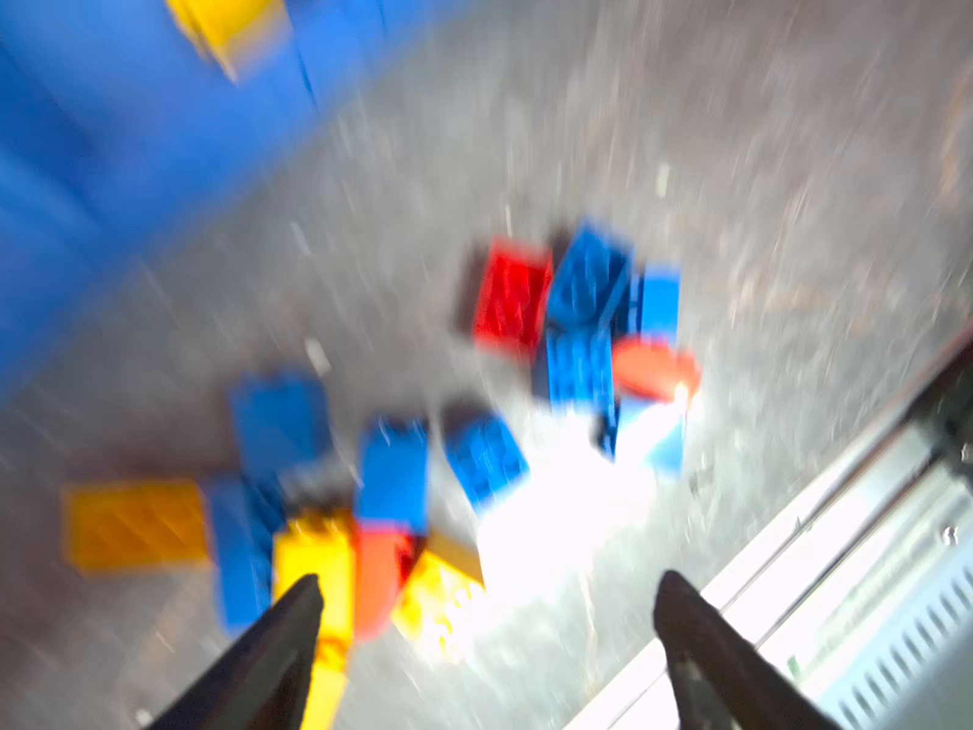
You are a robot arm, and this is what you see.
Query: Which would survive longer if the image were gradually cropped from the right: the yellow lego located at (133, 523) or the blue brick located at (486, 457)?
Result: The yellow lego
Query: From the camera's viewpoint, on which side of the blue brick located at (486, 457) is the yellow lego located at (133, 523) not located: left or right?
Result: Right
